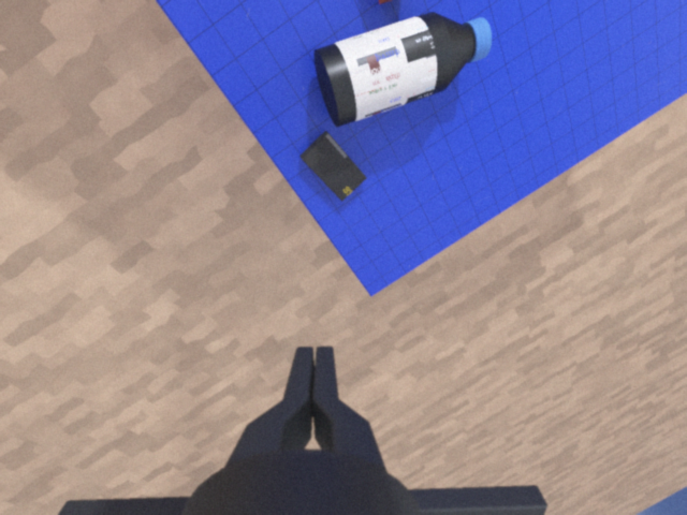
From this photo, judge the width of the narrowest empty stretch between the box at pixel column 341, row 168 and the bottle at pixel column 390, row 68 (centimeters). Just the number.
1.0
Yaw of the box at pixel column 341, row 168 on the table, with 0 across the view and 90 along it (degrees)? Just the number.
49
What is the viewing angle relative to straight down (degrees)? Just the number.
31
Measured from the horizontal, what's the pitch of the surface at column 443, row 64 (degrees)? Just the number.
13
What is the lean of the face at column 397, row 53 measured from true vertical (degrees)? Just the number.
67
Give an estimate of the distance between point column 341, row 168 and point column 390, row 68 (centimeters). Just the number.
9.9
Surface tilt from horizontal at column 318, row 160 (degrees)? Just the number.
0
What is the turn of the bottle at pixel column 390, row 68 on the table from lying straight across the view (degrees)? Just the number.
16
